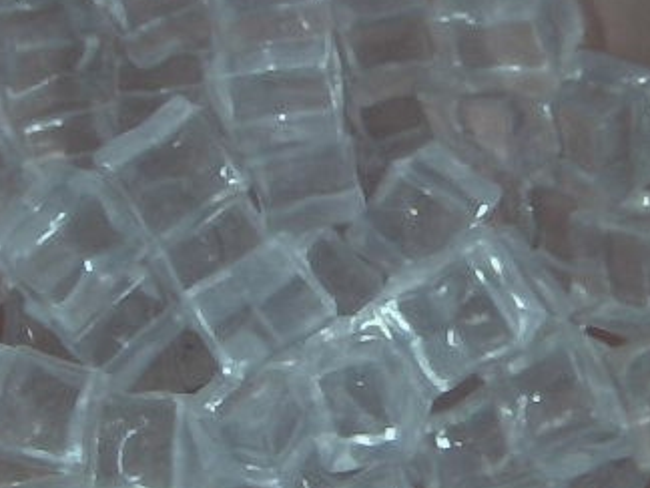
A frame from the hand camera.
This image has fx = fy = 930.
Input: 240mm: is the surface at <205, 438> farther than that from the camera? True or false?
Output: false
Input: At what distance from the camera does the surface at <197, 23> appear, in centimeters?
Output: Close to 18.4cm.
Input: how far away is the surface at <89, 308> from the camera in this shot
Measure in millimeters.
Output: 189mm or so.
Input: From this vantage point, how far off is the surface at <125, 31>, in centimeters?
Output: It's roughly 18.3cm from the lens.
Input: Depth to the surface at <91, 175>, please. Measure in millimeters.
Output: The camera is 188mm from the surface at <91, 175>.
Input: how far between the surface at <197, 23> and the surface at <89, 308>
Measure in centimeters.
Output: I'd say 6.1cm.
